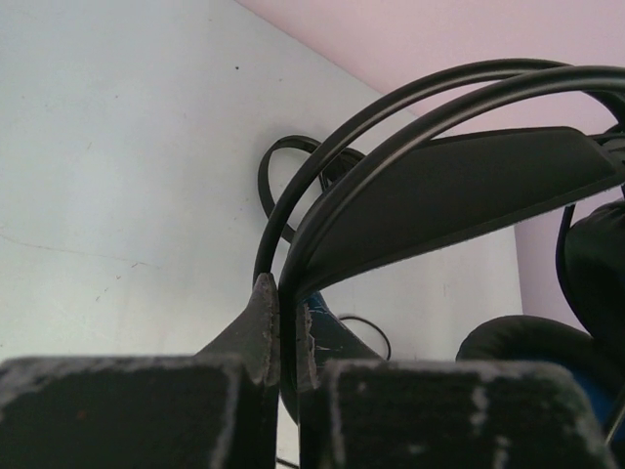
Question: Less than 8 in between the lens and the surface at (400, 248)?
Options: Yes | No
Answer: Yes

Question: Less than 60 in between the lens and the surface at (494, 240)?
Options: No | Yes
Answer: Yes

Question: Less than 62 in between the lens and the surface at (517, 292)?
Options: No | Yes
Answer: Yes

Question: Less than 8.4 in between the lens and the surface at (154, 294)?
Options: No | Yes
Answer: No

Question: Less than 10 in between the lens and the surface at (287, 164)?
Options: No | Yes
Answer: No

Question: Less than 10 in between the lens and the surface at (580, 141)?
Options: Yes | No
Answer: Yes

